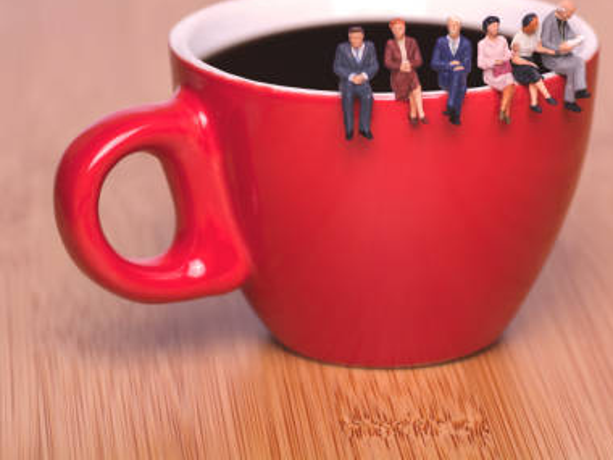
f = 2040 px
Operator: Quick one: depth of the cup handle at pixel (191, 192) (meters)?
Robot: Roughly 0.298m from the viewpoint.
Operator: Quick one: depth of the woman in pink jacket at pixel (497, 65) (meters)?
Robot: Roughly 0.283m from the viewpoint.
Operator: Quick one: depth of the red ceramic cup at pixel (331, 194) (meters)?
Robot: Roughly 0.287m from the viewpoint.
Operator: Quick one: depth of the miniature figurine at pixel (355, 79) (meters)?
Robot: Roughly 0.277m from the viewpoint.
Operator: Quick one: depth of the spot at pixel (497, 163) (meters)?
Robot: Roughly 0.289m from the viewpoint.
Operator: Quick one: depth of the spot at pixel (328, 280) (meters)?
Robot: Roughly 0.297m from the viewpoint.
